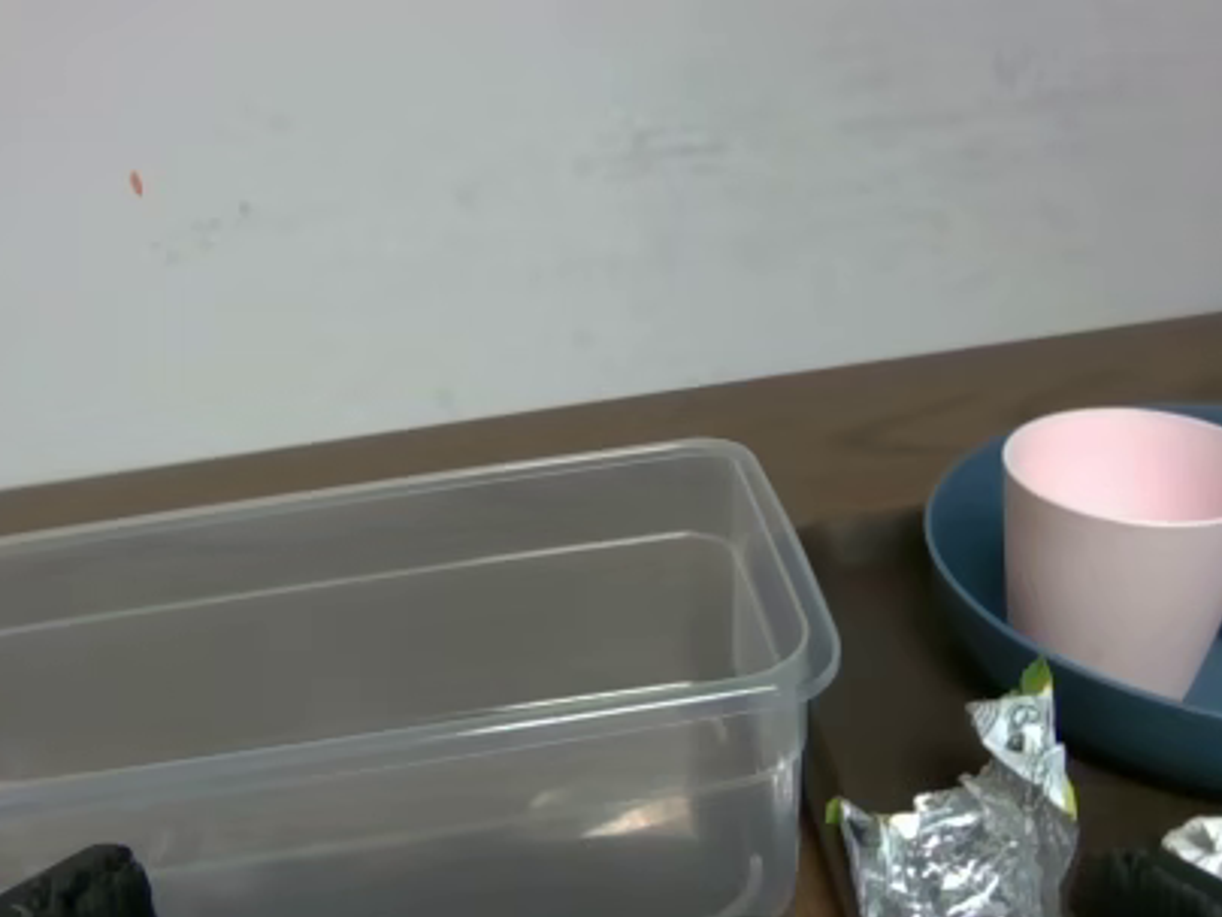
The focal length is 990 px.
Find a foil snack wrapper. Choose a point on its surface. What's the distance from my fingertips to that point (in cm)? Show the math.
Where the fingertips would meet: at (599, 894), depth ≈ 9.5 cm
Foil snack wrapper: at (960, 861), depth ≈ 26.7 cm
Ahead = object depth − fingertip depth = 26.7 − 9.5 = 17.2 cm
Right of the fingertips ≈ 9.6 cm
Down from the fingertips ≈ 5.2 cm
Total distance = √(ahead² + right² + down²) = √(17.2² + 9.6² + 5.2²) = 20.4 cm
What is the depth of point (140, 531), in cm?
32.1
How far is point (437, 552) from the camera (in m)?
0.334
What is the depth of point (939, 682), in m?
0.353
